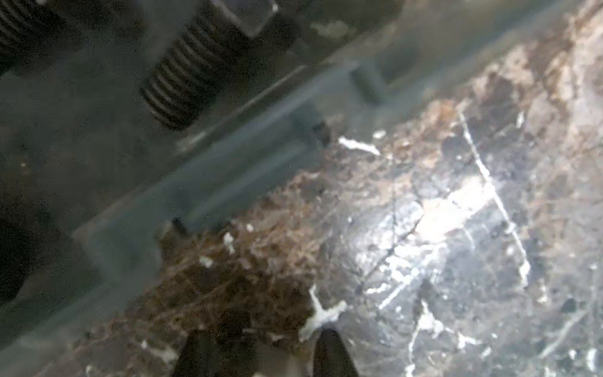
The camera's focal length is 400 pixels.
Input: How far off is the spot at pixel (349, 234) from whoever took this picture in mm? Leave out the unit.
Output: 104
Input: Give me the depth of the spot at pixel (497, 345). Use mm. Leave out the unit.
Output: 116
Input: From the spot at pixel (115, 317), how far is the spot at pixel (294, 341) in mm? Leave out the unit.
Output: 46
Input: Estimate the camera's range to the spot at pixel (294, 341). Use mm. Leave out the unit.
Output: 110
